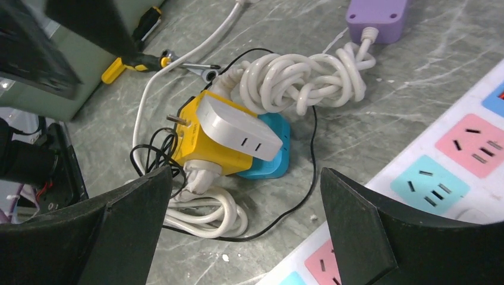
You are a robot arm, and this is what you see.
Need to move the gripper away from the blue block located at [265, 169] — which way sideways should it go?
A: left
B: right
A
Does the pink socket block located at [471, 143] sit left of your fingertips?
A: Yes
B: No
B
